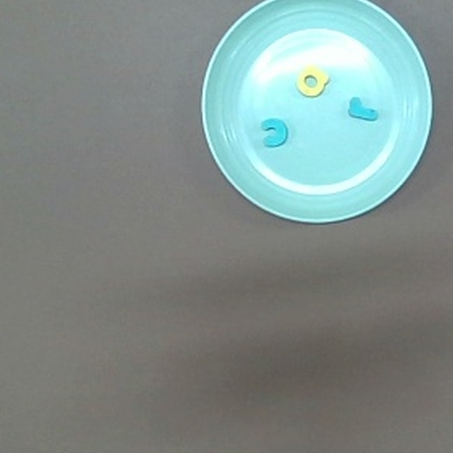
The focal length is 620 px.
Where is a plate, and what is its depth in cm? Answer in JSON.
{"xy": [316, 98], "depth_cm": 54.7}
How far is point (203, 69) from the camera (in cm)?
54.8
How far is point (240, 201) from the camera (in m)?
0.57
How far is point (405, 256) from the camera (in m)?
0.58
